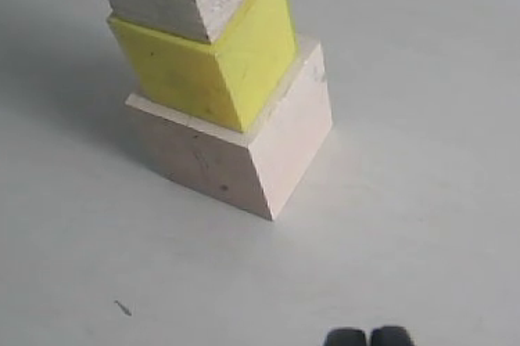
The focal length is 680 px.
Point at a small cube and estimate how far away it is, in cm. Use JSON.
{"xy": [253, 170], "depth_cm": 36.8}
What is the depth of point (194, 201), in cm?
42.6
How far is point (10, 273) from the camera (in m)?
0.409
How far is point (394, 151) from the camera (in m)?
0.437
